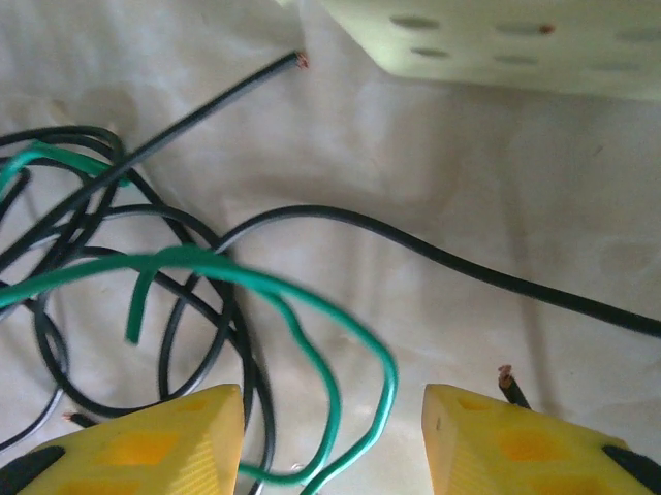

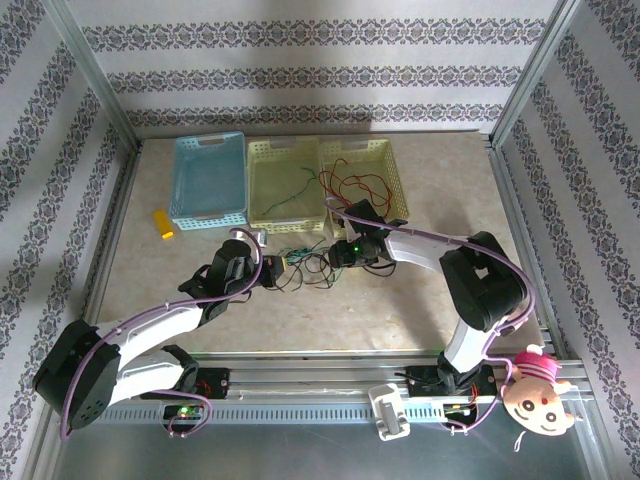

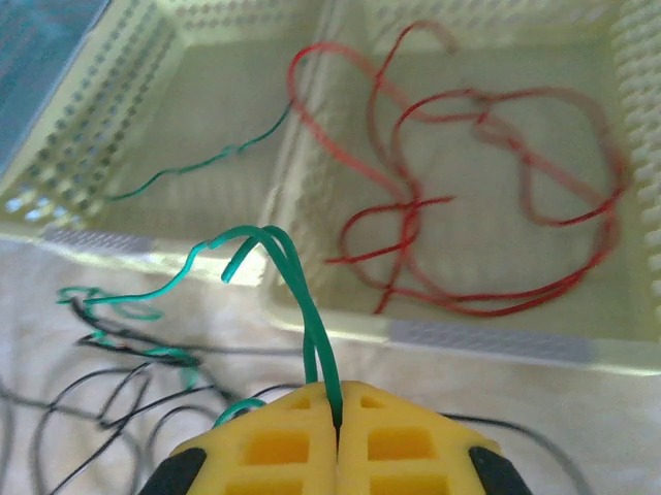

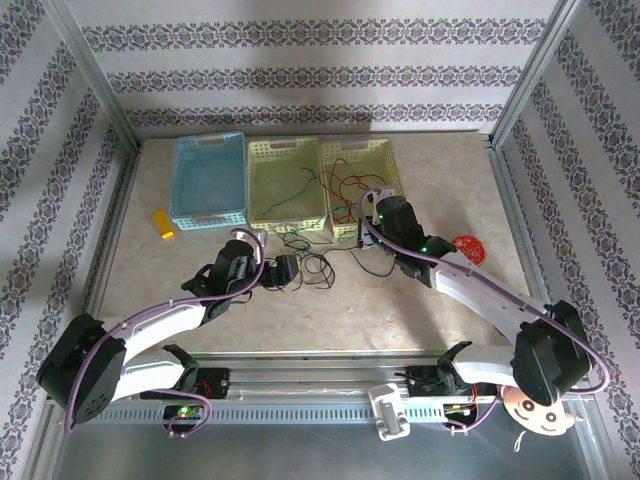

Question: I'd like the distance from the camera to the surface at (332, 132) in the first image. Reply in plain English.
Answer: The camera is 104 millimetres from the surface at (332, 132) in the first image.

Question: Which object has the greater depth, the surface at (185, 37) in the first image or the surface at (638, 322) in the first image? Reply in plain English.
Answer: I think the surface at (185, 37) in the first image.

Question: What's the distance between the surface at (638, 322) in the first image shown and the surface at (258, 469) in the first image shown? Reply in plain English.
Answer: About 107 millimetres, straight-line.

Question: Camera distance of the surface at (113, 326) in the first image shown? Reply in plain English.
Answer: The camera is 138 millimetres from the surface at (113, 326) in the first image shown.

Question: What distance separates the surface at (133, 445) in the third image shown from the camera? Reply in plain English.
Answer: Looks like 263 millimetres.

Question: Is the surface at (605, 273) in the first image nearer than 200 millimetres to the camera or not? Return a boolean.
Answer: True

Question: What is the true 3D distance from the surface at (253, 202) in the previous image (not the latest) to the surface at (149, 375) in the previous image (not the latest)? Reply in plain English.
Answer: It comes to 149 millimetres.

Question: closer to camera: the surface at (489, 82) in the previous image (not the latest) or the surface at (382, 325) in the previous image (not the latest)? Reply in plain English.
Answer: The surface at (382, 325) in the previous image (not the latest), by the look of it.

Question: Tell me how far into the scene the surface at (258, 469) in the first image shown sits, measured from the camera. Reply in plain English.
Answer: About 121 millimetres.

